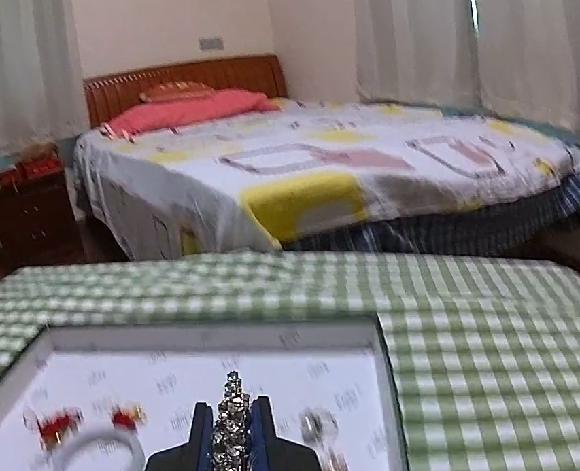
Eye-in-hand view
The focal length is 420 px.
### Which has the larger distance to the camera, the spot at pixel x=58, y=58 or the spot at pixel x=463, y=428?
The spot at pixel x=58, y=58.

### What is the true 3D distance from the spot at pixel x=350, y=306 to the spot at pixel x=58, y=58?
Approx. 2.39 m.

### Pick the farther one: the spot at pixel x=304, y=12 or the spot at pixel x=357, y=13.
The spot at pixel x=304, y=12.

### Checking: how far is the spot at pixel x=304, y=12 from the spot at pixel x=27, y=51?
Approx. 1.73 m.

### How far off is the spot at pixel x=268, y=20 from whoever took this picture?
Approx. 2.83 m.

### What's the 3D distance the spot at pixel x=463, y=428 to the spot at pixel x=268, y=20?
Approx. 3.12 m.

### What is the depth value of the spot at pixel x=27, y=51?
Approx. 1.91 m.

